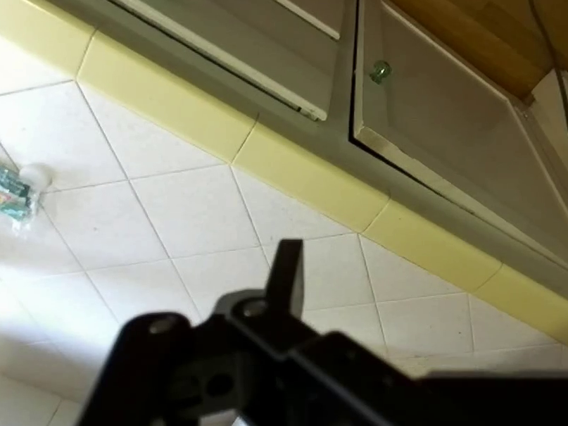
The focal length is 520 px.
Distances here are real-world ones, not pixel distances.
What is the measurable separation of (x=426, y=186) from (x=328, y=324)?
22.1 cm

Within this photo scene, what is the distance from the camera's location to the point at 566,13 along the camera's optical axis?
1090 millimetres

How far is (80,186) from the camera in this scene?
0.558 meters

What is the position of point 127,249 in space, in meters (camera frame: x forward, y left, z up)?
(0.603, 0.173, -0.041)

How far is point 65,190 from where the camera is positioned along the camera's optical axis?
56.3 centimetres

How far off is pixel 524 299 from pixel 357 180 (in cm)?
21.9

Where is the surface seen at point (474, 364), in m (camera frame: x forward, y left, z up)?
(0.648, -0.246, -0.196)

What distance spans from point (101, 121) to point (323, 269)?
273mm

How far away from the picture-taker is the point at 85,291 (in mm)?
657

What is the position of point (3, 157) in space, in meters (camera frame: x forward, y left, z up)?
(0.549, 0.276, 0.056)

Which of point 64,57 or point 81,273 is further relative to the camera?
point 81,273

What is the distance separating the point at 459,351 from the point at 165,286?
37.2cm

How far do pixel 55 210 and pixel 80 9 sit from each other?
24.2cm

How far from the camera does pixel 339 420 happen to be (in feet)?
0.280

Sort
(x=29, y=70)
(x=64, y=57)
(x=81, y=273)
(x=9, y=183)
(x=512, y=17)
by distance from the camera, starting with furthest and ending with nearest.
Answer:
1. (x=512, y=17)
2. (x=81, y=273)
3. (x=9, y=183)
4. (x=29, y=70)
5. (x=64, y=57)

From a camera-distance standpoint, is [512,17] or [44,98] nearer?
[44,98]

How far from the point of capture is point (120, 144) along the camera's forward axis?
20.48 inches

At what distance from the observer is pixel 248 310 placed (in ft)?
0.380

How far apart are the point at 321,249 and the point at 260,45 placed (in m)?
0.222

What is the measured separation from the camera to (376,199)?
45.8 cm

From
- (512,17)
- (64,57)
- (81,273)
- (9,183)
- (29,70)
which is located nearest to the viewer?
(64,57)

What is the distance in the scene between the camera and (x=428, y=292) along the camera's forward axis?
585mm

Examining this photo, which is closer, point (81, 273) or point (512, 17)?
point (81, 273)
